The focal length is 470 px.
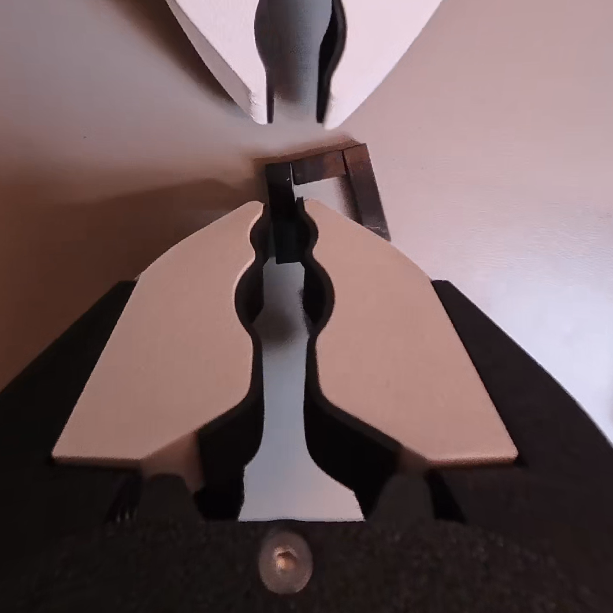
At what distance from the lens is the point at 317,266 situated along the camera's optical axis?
0.329 feet

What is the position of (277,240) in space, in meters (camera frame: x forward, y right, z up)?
(0.150, -0.010, 0.023)

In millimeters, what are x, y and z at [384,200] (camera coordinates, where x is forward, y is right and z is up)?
(150, 25, 37)

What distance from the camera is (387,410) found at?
0.074 meters

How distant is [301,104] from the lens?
5.47 inches

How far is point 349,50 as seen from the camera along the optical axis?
10.0 cm

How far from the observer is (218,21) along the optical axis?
0.094 metres

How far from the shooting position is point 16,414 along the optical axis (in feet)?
0.232

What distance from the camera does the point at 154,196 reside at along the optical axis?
143mm

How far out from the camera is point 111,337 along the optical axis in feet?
0.271

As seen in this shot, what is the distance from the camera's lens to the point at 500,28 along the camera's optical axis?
137 mm

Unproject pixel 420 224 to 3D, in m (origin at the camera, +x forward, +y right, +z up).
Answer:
(0.153, 0.037, 0.029)
